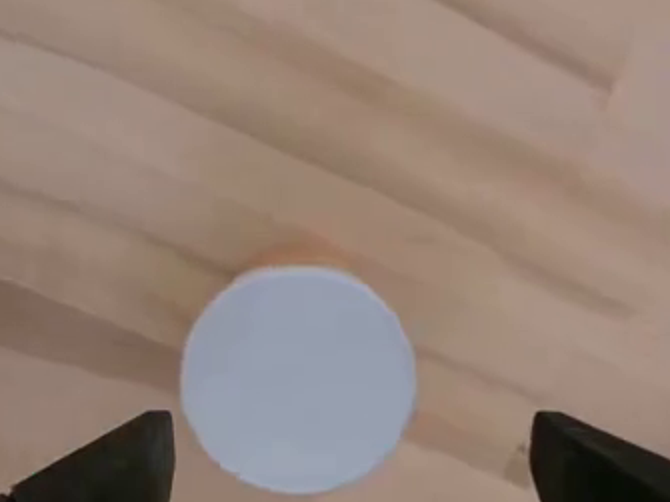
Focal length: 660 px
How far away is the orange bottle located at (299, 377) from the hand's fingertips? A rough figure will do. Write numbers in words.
Twenty-one millimetres
